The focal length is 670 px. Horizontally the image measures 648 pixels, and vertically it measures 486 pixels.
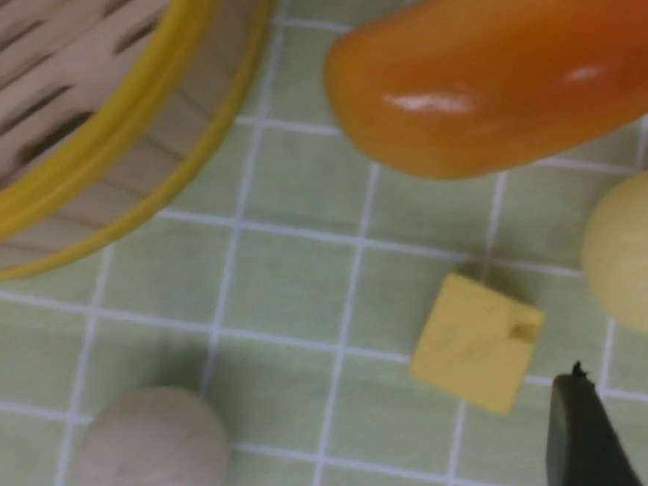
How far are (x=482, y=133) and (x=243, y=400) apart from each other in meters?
0.133

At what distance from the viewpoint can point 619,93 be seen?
0.201m

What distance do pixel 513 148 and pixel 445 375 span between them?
0.076 metres

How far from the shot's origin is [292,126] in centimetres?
26.7

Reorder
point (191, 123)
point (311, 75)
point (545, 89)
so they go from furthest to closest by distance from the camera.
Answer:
point (311, 75) → point (191, 123) → point (545, 89)

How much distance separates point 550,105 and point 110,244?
0.175 meters

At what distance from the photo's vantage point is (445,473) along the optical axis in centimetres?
23.9

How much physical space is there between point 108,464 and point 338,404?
0.080 meters

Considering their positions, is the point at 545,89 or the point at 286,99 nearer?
the point at 545,89

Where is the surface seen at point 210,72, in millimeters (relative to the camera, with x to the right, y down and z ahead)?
(-38, -59, 239)

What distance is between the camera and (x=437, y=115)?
209 mm

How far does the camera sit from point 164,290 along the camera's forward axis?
26.9cm

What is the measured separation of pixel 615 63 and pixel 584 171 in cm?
5.3

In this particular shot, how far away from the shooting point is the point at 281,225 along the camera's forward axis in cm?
26.3

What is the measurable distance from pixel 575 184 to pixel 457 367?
86 mm

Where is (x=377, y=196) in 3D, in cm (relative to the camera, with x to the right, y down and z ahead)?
(2.1, -1.8, 25.6)

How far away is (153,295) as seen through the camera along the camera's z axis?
0.270m

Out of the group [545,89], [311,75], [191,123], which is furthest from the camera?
[311,75]

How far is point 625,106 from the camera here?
20.5 centimetres

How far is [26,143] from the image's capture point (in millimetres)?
255

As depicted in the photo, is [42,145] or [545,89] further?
[42,145]

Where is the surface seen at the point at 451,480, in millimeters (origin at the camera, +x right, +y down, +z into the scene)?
(46, 86, 238)

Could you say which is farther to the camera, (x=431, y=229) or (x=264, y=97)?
(x=264, y=97)
